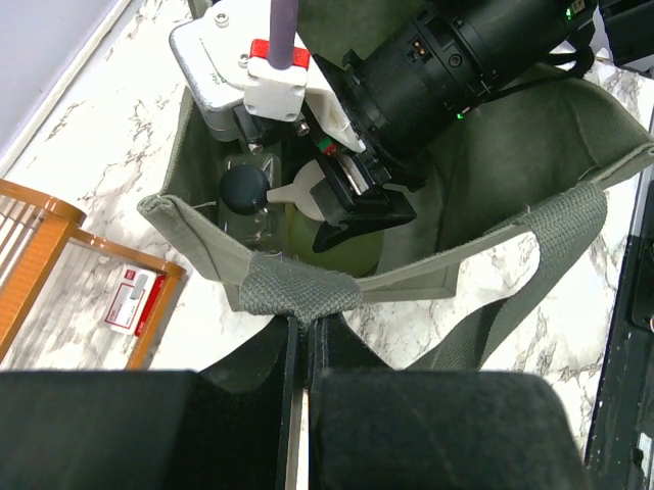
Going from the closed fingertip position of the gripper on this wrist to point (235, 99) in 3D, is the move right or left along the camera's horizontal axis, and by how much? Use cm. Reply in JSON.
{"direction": "left", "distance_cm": 2.5}

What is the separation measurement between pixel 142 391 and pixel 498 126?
0.299 m

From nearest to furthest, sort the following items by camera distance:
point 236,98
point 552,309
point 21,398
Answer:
point 21,398
point 236,98
point 552,309

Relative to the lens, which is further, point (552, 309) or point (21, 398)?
point (552, 309)

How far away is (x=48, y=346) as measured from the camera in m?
0.418

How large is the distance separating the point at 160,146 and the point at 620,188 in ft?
1.901

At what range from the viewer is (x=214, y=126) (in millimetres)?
148

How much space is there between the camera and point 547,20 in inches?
6.64

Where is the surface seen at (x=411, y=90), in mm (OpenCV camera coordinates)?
(38, -76, 190)

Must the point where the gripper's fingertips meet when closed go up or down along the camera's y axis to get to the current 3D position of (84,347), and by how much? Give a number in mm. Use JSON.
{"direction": "down", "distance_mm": 84}

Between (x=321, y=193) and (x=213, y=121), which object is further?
(x=321, y=193)

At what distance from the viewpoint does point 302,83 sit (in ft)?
0.429

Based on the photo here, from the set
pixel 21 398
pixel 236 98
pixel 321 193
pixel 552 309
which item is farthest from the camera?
pixel 552 309

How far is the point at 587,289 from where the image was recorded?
1.516ft

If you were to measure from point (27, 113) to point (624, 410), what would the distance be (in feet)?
2.552

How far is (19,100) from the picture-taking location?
48.1 cm

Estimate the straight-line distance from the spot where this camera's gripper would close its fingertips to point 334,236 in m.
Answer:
0.118

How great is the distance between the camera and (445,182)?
391mm

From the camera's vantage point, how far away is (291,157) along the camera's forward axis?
0.887 ft

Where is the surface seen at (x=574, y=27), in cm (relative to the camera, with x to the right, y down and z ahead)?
(10.8, -9.9, 17.6)

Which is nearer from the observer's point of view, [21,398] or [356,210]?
[21,398]

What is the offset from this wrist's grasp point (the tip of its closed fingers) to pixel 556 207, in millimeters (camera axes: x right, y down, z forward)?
(99, -36, 12)

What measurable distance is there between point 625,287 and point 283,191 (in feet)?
1.405

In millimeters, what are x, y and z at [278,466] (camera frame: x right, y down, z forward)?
(-9, 36, 66)

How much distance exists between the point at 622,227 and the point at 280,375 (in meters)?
0.554

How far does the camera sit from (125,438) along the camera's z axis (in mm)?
30

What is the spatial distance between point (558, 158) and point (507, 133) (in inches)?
1.76
